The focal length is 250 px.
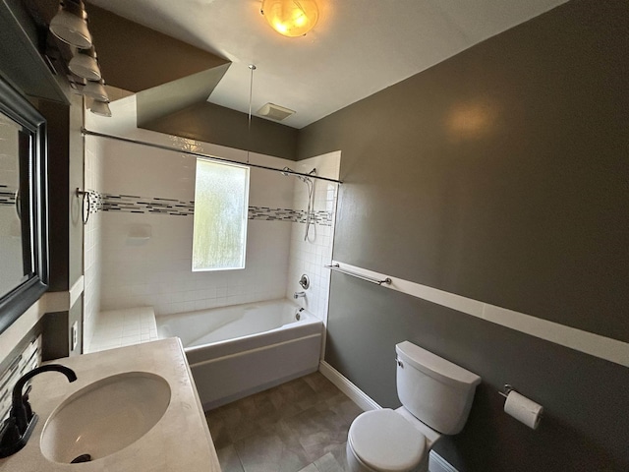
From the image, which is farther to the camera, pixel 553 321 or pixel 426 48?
pixel 426 48

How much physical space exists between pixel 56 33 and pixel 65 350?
1310 mm

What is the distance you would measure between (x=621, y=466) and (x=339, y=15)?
240cm

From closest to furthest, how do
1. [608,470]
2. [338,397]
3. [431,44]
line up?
[608,470], [431,44], [338,397]

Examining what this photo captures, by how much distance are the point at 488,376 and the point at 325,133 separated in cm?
241

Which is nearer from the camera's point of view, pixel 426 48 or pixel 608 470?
pixel 608 470

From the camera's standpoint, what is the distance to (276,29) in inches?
52.0

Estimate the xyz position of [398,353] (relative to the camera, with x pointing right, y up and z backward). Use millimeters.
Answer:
(558, -780, -1642)

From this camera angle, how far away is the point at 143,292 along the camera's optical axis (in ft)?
7.83

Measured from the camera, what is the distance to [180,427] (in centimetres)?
79

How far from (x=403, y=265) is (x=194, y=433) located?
1.53 m

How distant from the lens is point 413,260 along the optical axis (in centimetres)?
176

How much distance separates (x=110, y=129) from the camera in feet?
6.53

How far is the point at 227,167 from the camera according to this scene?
2.77 m

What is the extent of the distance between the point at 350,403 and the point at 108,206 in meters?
2.72

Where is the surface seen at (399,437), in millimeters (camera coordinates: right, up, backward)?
(465, -1098, -1352)

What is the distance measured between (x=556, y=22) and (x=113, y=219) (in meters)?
3.21

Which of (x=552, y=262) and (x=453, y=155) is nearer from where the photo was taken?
(x=552, y=262)

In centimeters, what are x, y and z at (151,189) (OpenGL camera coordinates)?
(-154, 44, -233)

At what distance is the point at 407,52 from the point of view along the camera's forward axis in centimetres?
156

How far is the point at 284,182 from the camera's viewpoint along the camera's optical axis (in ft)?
10.1

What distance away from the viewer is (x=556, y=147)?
1162mm

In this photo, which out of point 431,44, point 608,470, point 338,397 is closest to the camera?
point 608,470
